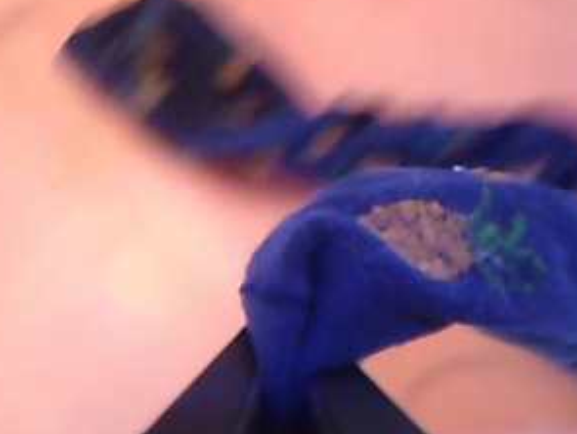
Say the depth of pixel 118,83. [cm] 41.0
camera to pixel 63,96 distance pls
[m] 0.453
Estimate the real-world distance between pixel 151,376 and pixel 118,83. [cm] 14.0
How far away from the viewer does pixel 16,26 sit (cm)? 49.5
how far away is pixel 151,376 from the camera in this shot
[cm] 35.2
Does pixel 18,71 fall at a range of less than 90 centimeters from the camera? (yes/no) Yes
